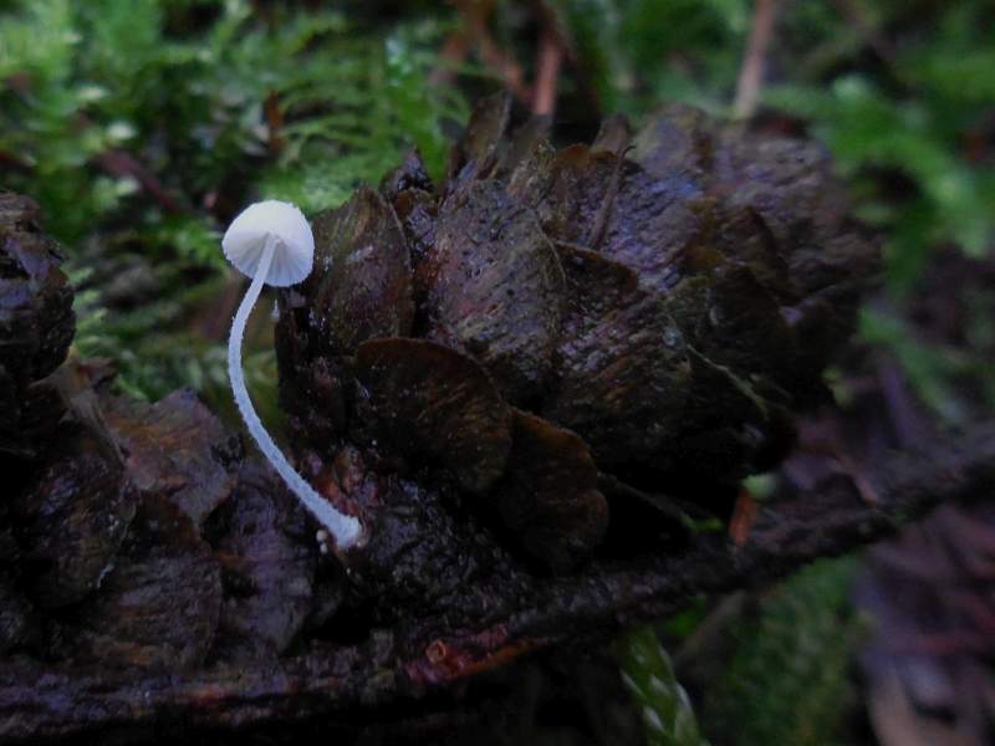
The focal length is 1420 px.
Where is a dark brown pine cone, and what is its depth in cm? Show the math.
Position in the image: (571, 325)
Edges: (282, 394), (874, 250)
Size in the image = √((874 − 282)² + (394 − 250)²) = 609 px
Real size ≈ 3.4 cm
Depth = focal length × real size / size in the image = 1420 × 3.4 / 609 = 7.9 cm
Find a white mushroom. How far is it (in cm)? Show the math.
Position in the image: (276, 265)
Edges: (256, 203), (341, 548)
Size in the image = √((341 − 256)² + (548 − 203)²) = 355 px
Real size ≈ 2.0 cm
Depth = focal length × real size / size in the image = 1420 × 2.0 / 355 = 8.0 cm
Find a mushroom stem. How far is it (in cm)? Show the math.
Position in the image: (260, 434)
Edges: (268, 238), (340, 548)
Size in the image = √((340 − 268)² + (548 − 238)²) = 318 px
Real size ≈ 1.7 cm
Depth = focal length × real size / size in the image = 1420 × 1.7 / 318 = 7.6 cm
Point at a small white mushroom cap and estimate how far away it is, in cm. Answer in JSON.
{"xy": [276, 231], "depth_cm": 7.7}
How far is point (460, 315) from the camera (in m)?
0.077
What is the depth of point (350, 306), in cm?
7.8
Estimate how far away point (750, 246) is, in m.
0.085
